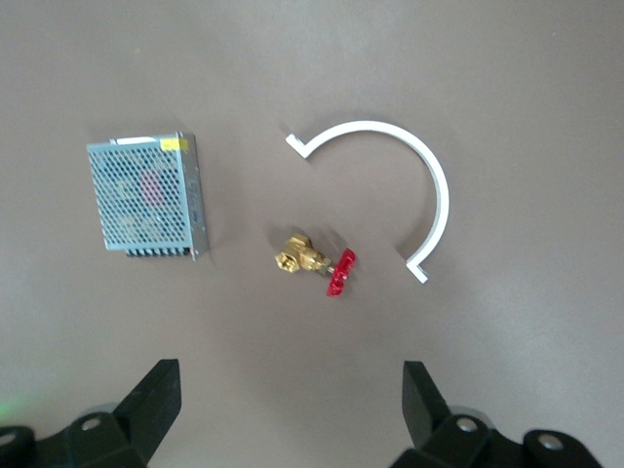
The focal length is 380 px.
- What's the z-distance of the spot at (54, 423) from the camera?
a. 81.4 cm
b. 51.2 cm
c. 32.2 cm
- b
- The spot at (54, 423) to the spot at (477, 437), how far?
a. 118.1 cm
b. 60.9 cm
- b
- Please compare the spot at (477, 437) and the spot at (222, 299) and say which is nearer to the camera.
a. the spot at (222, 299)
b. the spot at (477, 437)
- b
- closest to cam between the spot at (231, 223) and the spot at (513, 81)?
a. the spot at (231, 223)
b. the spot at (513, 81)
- b
